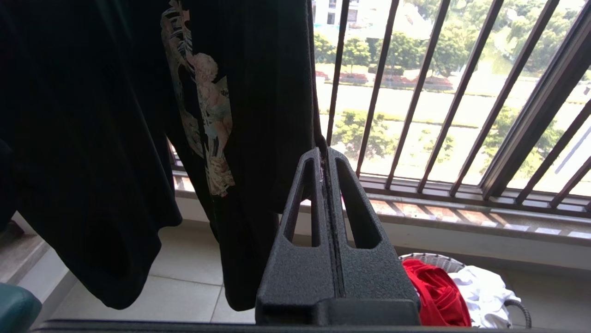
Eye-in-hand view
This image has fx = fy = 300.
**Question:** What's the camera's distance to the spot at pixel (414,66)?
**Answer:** 89.9cm

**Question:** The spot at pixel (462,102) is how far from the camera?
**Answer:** 96.4cm

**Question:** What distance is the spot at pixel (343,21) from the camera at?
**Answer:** 83.2cm

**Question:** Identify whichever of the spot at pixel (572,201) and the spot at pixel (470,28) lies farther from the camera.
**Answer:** The spot at pixel (572,201)

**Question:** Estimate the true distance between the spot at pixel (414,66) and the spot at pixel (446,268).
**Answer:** 63.1cm

